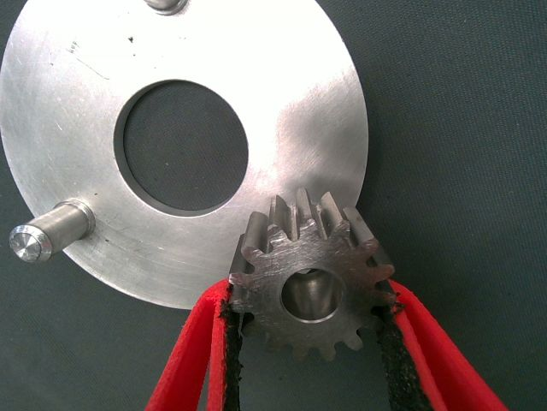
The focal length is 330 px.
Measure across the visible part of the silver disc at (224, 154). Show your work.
Physical size ~ 13.4 cm
Opposite edges: (6, 154), (366, 154)
Size in pixels = 366 - 6 = 360 px
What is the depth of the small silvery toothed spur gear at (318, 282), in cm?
8.2
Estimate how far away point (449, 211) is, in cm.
13.2
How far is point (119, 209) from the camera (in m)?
0.129
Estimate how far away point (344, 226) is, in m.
0.075
